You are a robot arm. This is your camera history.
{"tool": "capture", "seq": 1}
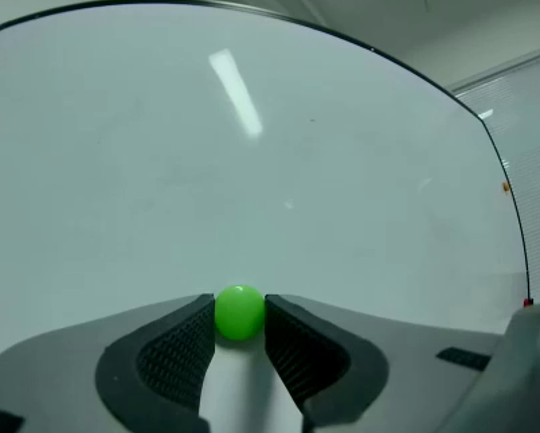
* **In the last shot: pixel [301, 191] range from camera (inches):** 6
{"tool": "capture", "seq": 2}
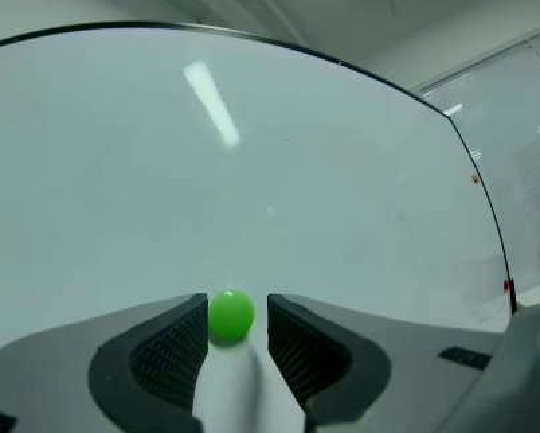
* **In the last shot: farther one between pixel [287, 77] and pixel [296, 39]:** pixel [296, 39]
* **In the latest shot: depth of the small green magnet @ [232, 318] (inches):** 5
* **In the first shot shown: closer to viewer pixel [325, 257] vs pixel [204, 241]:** pixel [204, 241]
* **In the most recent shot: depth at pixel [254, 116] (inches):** 7
